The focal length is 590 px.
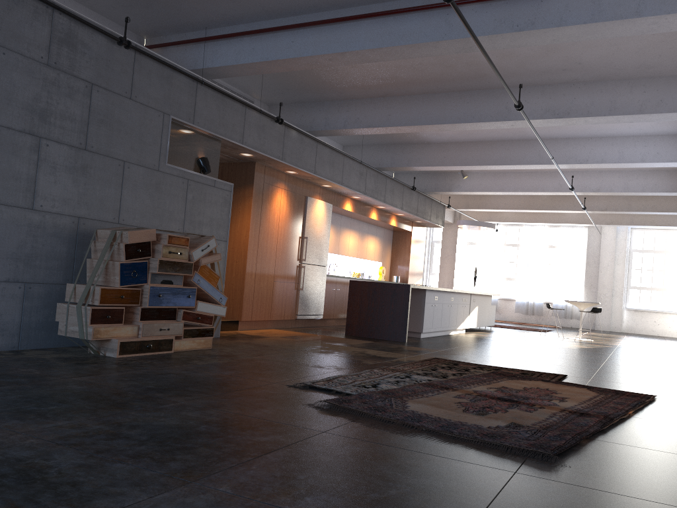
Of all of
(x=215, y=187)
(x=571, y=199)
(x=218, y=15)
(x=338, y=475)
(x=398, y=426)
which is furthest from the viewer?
(x=571, y=199)

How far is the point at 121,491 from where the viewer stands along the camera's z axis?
2255 mm

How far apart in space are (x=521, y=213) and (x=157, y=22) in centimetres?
1487

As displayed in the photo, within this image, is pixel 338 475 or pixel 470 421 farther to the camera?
pixel 470 421

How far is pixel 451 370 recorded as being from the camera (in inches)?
255

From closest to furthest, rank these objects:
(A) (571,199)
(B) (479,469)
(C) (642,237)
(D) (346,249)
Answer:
(B) (479,469) → (D) (346,249) → (A) (571,199) → (C) (642,237)

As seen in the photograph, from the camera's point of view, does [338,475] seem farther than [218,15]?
No

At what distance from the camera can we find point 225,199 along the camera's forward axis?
26.4ft

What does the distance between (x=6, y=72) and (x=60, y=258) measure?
5.81ft

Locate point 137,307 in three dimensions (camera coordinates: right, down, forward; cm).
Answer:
(-228, 41, 593)

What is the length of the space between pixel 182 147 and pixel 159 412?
4.65 m

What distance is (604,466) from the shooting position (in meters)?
3.16

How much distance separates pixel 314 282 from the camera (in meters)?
11.1

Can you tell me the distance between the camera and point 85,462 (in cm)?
254

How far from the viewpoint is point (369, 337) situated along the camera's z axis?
999 cm

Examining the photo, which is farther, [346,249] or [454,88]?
[346,249]

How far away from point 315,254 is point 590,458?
823cm

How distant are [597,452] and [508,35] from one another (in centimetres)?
414

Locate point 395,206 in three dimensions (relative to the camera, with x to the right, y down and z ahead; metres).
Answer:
(0.74, -1.37, 13.37)

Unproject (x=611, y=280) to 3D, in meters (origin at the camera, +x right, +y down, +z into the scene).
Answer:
(8.87, 0.50, 20.95)

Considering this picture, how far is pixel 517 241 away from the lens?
22.7m

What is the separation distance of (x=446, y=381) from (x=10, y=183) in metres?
4.44

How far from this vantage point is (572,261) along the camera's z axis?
2163 cm
